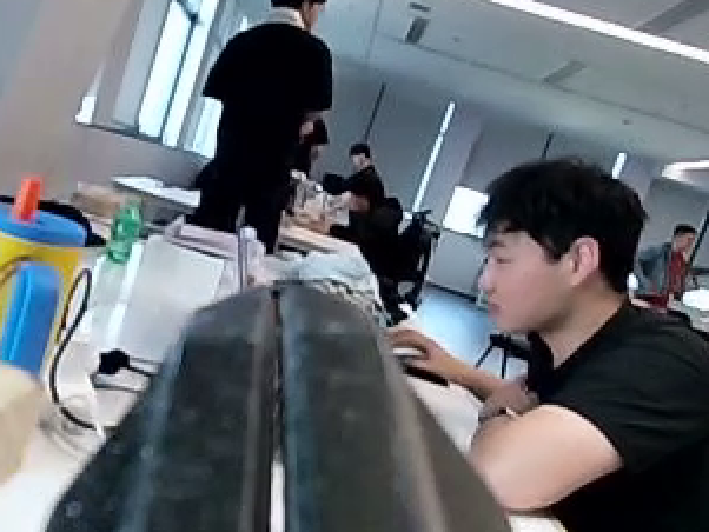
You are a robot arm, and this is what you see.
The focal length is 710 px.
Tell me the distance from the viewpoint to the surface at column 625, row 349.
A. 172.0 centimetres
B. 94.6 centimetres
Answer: B
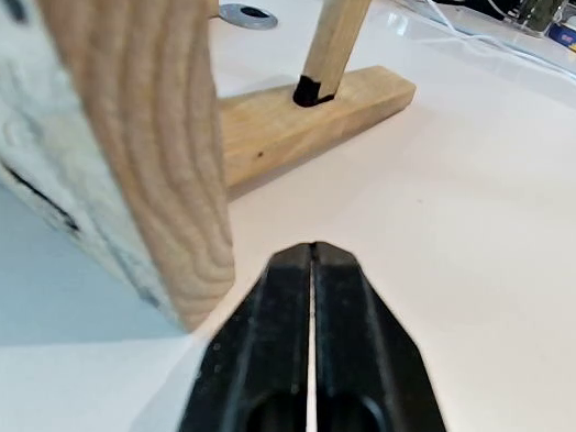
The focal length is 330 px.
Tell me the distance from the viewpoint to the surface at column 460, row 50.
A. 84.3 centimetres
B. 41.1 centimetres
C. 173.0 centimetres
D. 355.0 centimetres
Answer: B
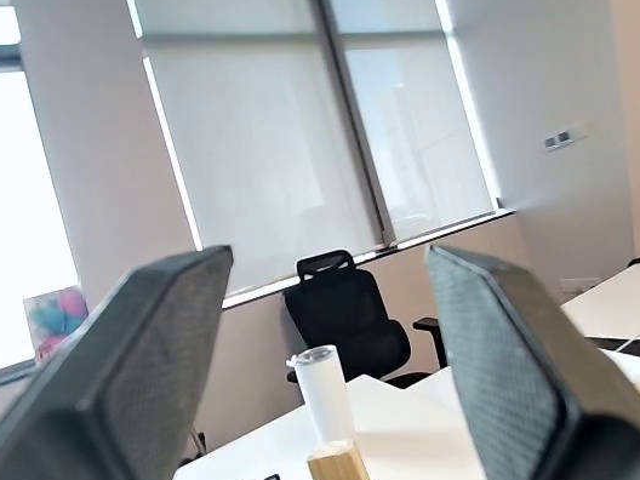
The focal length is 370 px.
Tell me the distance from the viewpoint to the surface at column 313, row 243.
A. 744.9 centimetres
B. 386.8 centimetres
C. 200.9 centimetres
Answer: C
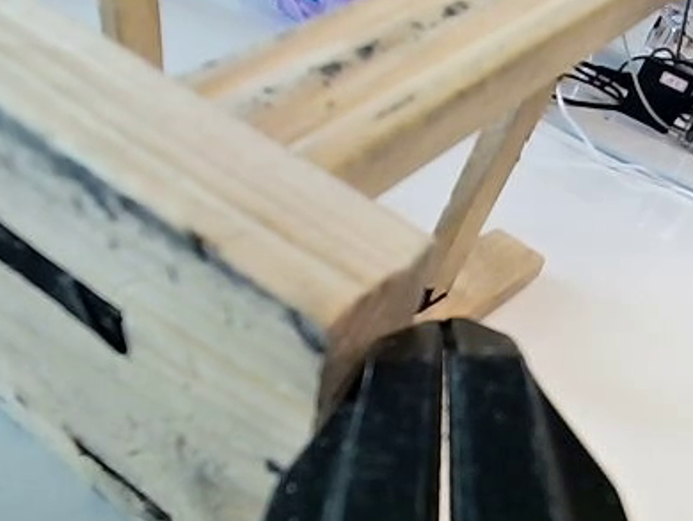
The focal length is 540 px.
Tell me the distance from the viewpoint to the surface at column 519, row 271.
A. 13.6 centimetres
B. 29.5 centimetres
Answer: B
